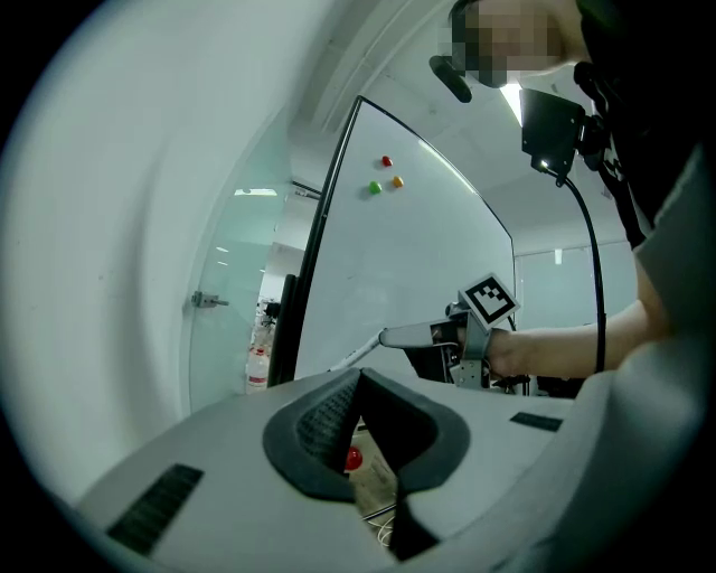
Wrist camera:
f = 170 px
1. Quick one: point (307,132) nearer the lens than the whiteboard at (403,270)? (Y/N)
N
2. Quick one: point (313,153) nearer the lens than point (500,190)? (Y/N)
Y
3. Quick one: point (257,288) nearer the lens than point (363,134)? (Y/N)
N
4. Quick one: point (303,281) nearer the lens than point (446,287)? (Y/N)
Y
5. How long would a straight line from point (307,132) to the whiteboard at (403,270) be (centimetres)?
Approx. 270.2 centimetres
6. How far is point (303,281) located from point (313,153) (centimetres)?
Approx. 243.8 centimetres
